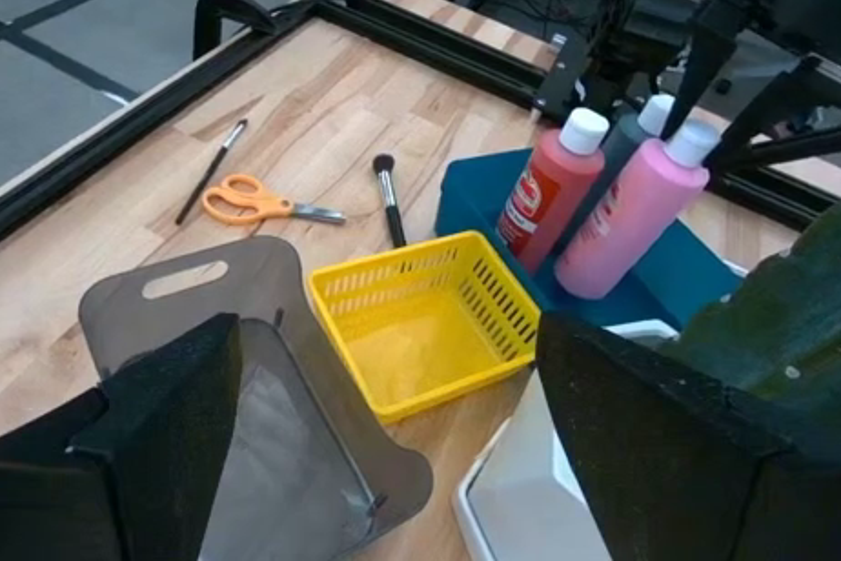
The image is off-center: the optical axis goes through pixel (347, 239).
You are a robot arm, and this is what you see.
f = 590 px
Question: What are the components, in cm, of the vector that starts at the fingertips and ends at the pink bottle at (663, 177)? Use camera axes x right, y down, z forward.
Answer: (20.3, -6.0, 28.4)

